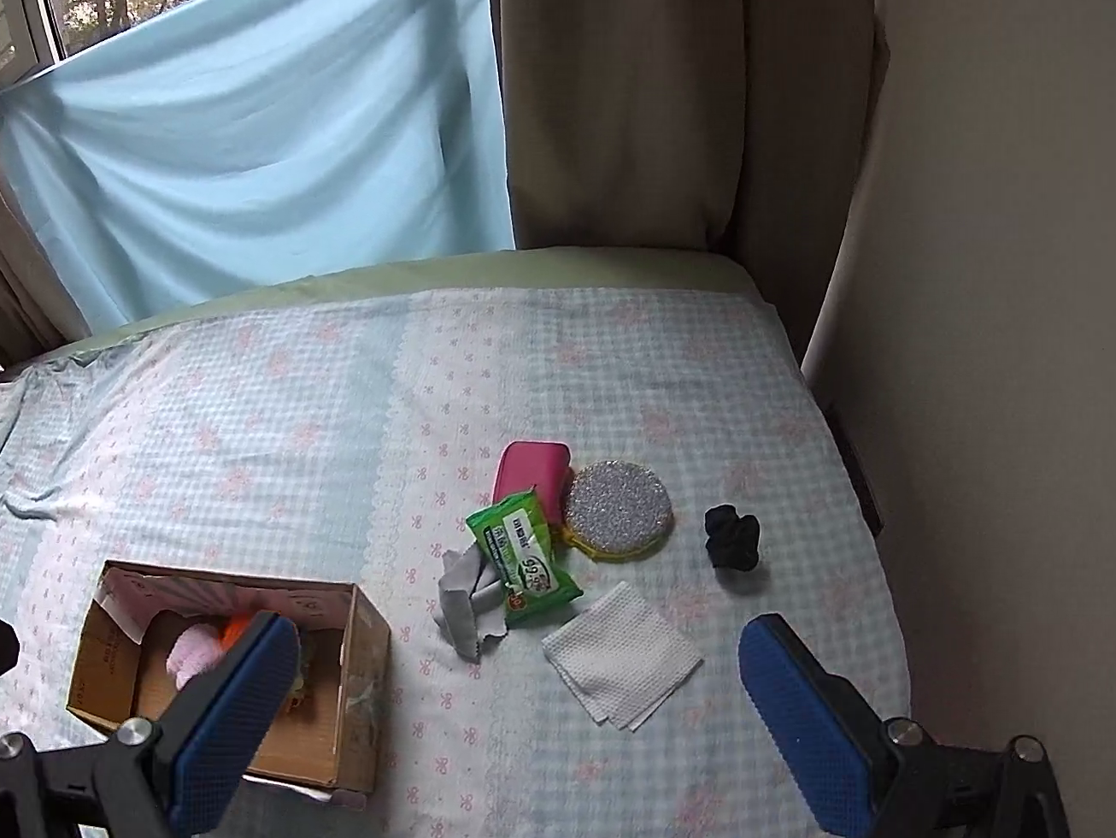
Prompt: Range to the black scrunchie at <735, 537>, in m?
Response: I'd estimate 0.454 metres.

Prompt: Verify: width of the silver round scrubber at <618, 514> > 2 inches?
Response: yes

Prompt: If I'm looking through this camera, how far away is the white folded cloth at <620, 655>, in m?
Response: Close to 0.443 metres.

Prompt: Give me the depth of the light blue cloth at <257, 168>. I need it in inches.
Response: Close to 34.6 inches.

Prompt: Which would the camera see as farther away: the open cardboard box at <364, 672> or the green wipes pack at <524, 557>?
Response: The green wipes pack, it's more distant.

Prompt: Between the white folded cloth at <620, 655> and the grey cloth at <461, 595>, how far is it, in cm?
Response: Around 15.3 centimetres.

